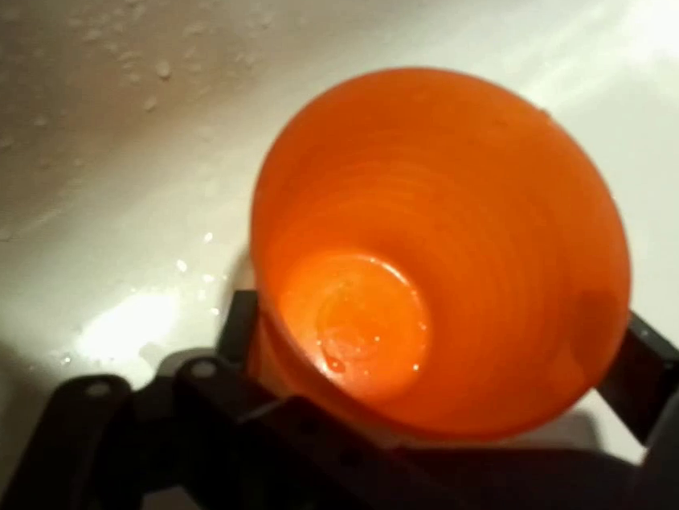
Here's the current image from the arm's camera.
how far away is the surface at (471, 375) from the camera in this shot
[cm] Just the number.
16.1
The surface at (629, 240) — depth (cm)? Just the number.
22.3
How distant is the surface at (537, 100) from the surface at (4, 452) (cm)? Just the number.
21.9
